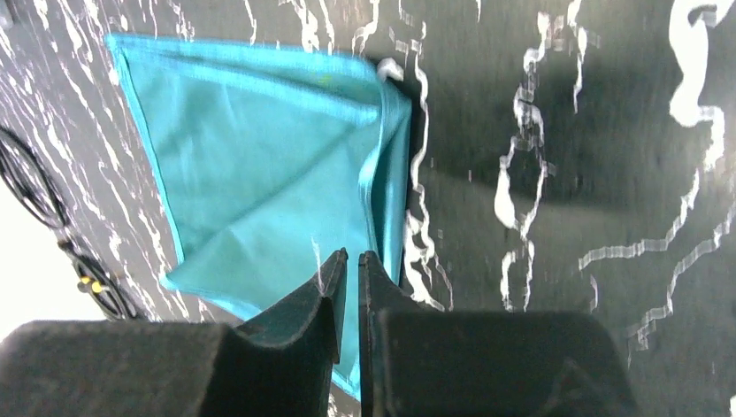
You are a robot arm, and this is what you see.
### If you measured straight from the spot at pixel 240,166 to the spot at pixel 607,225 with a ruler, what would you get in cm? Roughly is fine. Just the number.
22

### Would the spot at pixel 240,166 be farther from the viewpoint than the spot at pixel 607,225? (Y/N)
Y

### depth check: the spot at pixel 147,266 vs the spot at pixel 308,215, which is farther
spot at pixel 147,266

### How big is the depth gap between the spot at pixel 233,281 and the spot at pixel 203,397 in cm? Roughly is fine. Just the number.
29

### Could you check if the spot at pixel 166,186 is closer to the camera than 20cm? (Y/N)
N

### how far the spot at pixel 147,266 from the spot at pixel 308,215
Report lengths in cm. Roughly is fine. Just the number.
33

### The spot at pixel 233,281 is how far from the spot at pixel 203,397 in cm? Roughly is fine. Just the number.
31

